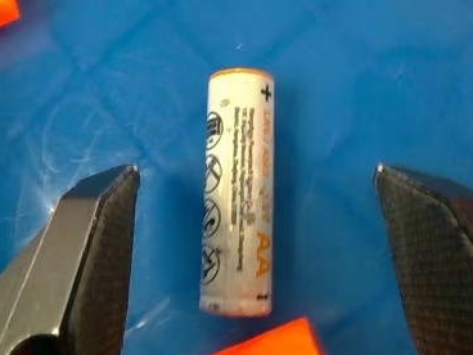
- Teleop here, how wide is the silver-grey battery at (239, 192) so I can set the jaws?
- 1.4 cm
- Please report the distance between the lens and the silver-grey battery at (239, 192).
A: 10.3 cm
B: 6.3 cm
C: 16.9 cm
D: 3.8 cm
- A
